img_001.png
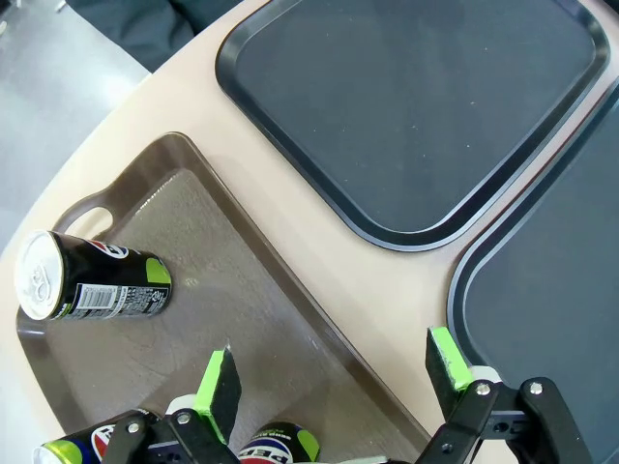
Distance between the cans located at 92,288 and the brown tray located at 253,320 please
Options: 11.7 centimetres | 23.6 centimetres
11.7 centimetres
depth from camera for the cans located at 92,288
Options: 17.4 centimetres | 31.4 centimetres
17.4 centimetres
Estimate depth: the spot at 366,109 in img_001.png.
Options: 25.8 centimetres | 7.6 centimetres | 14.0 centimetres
25.8 centimetres
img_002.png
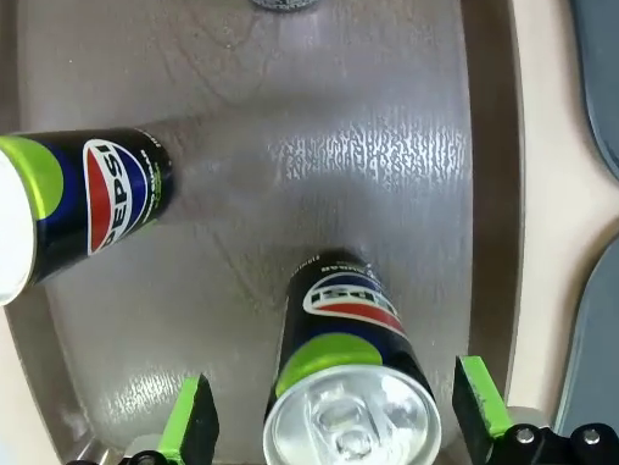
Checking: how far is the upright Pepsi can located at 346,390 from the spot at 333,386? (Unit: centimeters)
0.4 centimetres
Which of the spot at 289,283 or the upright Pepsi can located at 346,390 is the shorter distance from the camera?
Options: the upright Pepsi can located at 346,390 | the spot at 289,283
the upright Pepsi can located at 346,390
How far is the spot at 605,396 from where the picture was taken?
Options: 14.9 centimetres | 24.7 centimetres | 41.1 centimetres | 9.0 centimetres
24.7 centimetres
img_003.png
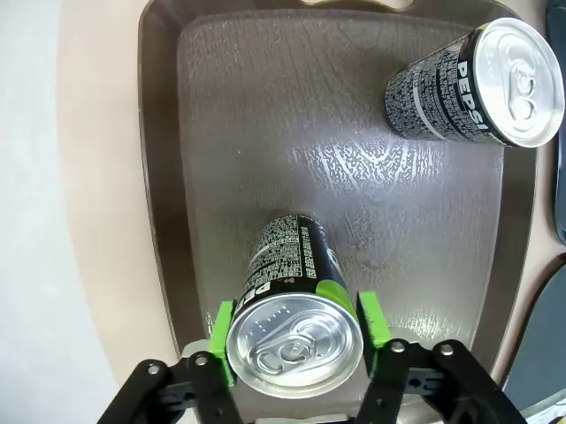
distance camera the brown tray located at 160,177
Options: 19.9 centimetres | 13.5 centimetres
19.9 centimetres
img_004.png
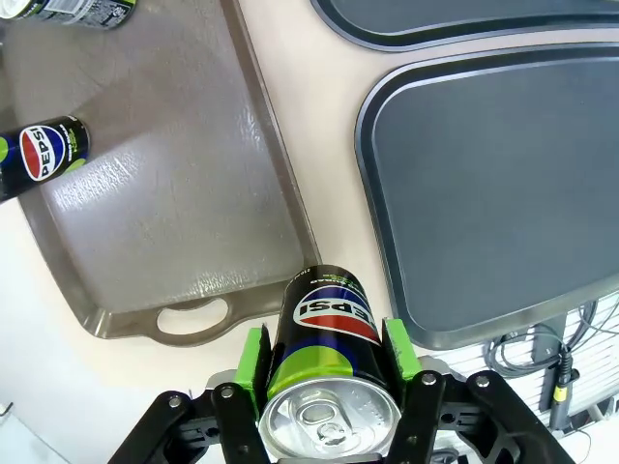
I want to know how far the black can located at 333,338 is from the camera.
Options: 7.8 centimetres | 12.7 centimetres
12.7 centimetres
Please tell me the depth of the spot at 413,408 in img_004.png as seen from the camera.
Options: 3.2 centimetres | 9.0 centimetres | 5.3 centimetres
9.0 centimetres
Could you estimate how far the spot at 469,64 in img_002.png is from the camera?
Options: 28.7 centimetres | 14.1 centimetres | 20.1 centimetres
20.1 centimetres
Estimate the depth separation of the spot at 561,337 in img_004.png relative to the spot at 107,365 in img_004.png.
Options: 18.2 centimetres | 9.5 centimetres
9.5 centimetres
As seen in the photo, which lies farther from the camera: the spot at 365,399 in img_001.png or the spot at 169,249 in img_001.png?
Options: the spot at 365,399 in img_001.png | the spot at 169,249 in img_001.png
the spot at 169,249 in img_001.png
